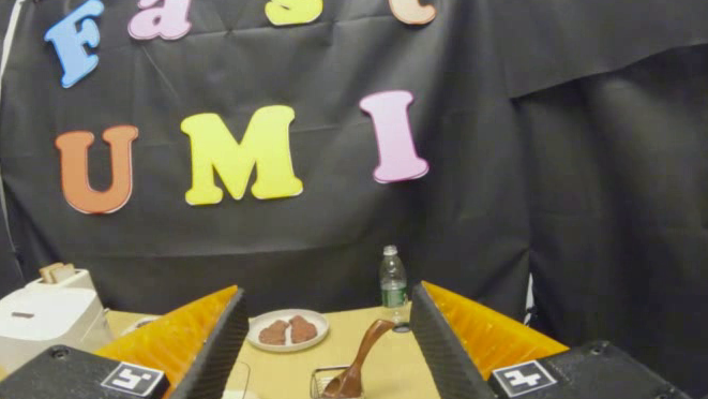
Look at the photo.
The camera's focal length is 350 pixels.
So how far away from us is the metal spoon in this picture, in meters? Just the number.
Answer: Not in the image
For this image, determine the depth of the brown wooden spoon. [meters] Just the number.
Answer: 0.476
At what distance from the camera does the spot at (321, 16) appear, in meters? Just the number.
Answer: 0.960
